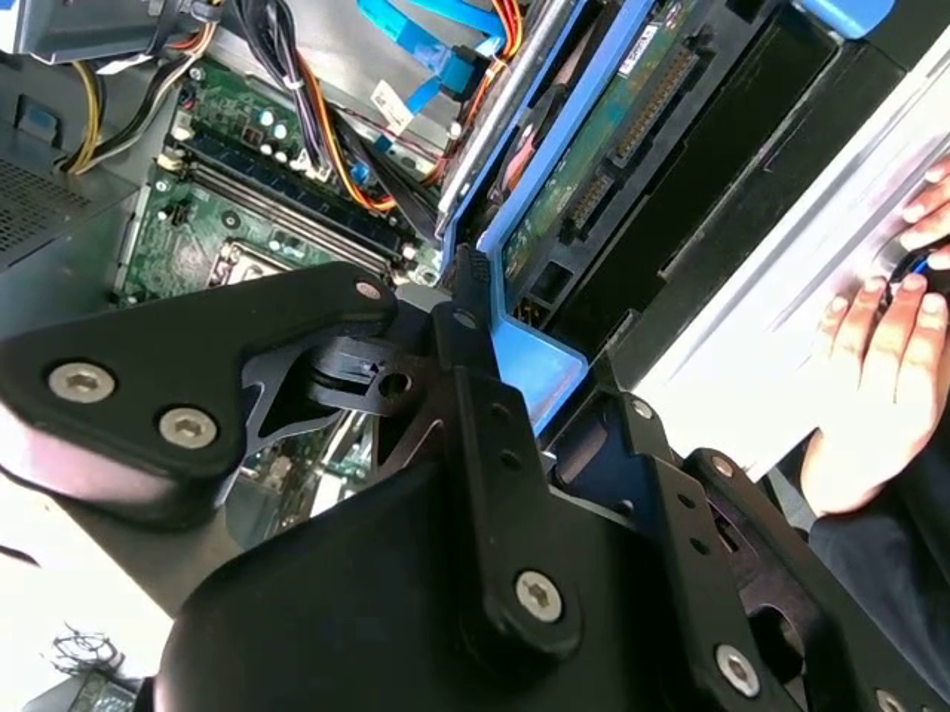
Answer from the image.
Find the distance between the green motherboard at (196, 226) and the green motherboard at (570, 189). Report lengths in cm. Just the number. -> 31.1
